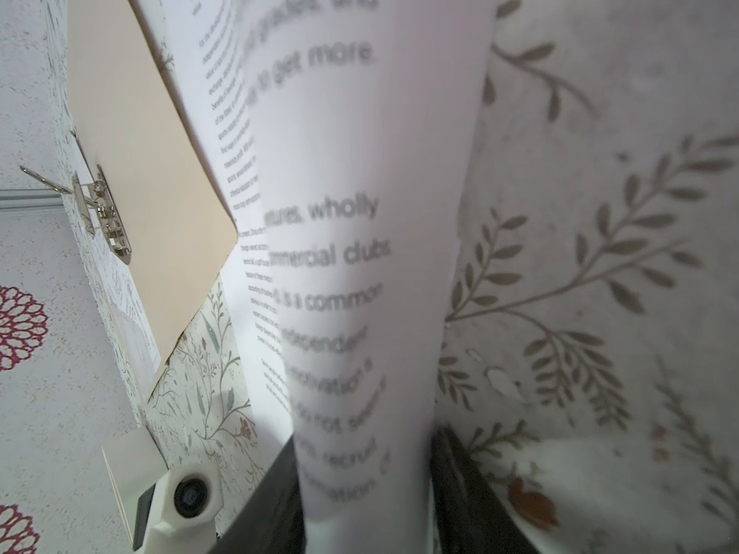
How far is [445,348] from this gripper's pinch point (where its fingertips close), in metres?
0.04

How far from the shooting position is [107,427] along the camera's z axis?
0.66m

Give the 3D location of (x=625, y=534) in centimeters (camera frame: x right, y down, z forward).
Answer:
(5.6, 5.3, 6.8)

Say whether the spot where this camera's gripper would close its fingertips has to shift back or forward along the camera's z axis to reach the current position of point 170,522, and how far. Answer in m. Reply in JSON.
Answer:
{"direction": "forward", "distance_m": 0.083}

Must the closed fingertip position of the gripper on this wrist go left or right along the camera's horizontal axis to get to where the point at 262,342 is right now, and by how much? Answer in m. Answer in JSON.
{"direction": "left", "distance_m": 0.057}

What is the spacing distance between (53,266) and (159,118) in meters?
0.76

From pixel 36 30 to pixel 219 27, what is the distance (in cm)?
56.5

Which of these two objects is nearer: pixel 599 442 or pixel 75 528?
pixel 599 442

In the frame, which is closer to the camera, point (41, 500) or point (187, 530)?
point (187, 530)

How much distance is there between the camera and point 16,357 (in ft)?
2.02

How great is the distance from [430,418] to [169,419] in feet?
1.38

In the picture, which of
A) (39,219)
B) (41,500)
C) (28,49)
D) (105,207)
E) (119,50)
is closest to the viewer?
(119,50)

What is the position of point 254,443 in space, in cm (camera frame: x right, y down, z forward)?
(-7.7, 10.4, 21.0)

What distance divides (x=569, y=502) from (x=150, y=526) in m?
0.21

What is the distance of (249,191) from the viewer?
13.4cm

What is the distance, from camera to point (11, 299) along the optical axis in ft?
2.08

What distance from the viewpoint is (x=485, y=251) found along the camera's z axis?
7.4cm

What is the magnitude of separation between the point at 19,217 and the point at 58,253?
3.95 inches

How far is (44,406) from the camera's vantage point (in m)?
0.62

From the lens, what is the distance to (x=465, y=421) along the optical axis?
89mm

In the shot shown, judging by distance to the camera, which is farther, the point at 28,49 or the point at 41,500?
the point at 41,500

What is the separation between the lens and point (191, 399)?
0.965 ft

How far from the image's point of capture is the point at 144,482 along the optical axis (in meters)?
0.46

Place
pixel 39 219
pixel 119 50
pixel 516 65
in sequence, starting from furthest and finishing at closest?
pixel 39 219, pixel 119 50, pixel 516 65

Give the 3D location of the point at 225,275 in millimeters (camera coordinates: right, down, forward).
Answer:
(-82, -1, 178)

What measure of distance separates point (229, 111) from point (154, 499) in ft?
0.69

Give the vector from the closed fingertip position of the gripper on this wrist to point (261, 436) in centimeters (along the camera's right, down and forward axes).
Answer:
(-6.8, 4.5, 10.2)
